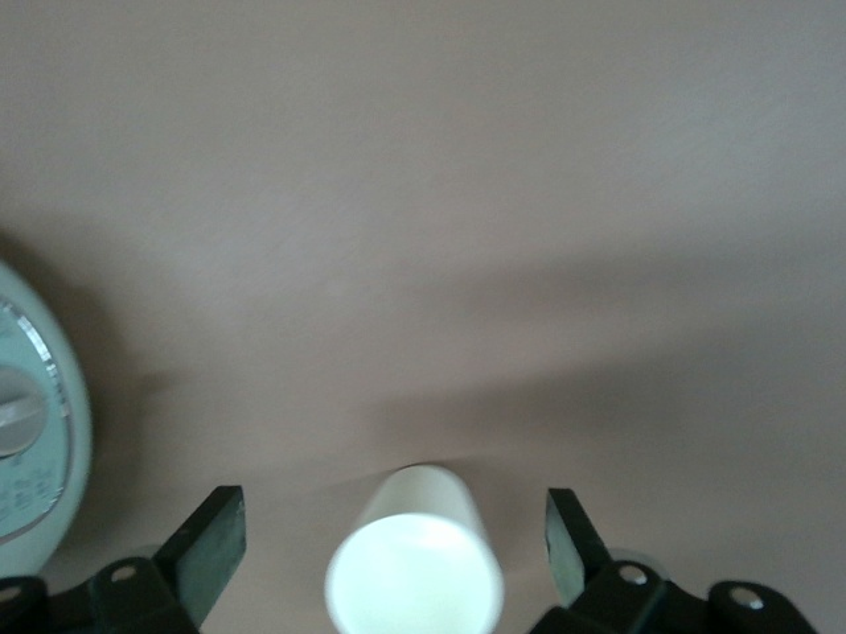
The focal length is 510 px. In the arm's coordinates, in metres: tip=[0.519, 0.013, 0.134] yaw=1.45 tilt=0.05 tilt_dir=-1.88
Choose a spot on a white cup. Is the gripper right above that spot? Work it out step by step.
White cup: pixel (414, 552)
Where the gripper would land: (421, 407)
Gap right in the image ≈ 0.001 m
Gap up in the image ≈ -0.045 m
Image right, in the arm's axes = (cos(yaw), sin(yaw)) = (cos(1.45), sin(1.45)) = (0.121, 0.993)
Image up, in the arm's axes = (-sin(yaw), cos(yaw)) = (-0.993, 0.121)
Move = gap right × image right + gap up × image up = 0.001 × (0.121, 0.993) + (-0.045) × (-0.993, 0.121) = (0.045, -0.004) m
Goal = tip + move = (0.519, 0.013) + (0.045, -0.004) = (0.564, 0.009) m
Distance to move = √(0.045² + (-0.004)²) = 0.045 m
Lined up (within 0.02 m)? 0.045 ≥ 0.02, so no
